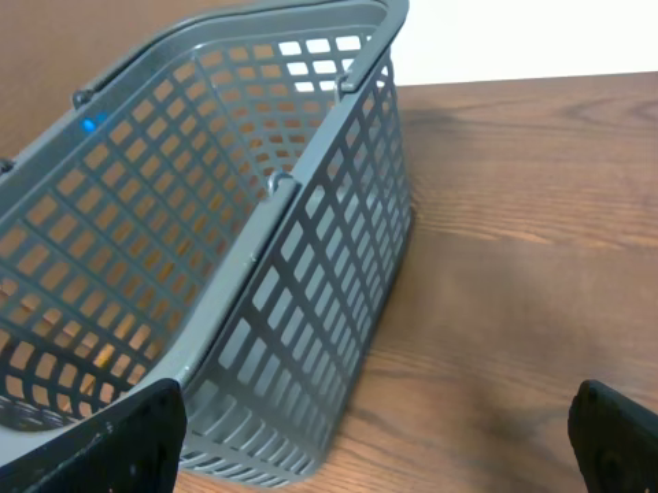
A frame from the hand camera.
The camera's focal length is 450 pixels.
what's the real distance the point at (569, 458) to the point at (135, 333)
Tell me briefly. Estimated: 433 mm.
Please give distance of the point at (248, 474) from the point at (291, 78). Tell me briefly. Looks like 389 mm.
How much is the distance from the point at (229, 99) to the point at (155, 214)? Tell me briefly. About 163 mm apart.
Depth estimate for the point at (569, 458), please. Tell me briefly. Approximately 350 mm.
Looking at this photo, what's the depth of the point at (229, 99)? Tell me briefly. I'd say 544 mm.
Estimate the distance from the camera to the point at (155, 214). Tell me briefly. 498 mm.
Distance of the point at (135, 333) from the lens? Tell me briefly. Roughly 486 mm.
